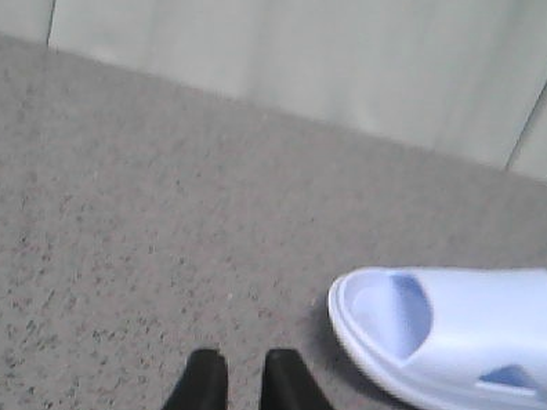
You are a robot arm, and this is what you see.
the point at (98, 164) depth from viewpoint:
456 mm
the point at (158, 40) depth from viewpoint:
599 mm
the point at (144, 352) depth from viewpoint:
328 mm
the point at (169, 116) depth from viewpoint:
548 mm
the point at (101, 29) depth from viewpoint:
594 mm
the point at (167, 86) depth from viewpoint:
596 mm
